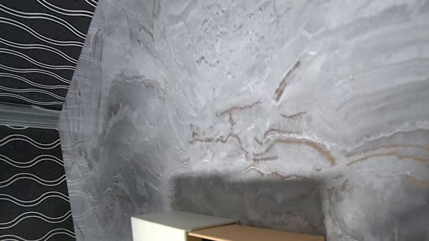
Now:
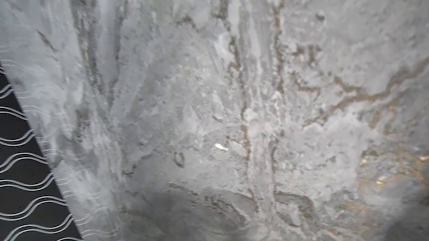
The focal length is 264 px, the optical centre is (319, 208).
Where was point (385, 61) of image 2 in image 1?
out of view
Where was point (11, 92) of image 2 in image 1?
[66, 218]
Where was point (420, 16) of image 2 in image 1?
out of view
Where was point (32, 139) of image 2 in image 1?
out of view
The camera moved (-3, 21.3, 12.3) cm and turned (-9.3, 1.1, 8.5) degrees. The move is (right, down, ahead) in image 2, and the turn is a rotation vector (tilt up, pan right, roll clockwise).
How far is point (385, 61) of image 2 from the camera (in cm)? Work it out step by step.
Match in image 1: out of view, so can't triangulate
Estimated depth ≈ 8.7 cm
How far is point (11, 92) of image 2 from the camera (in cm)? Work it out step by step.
Match in image 1: (66, 218)
Lens distortion: small, but non-square pixels can throw off triangulation
Estimated depth ≈ 49.1 cm
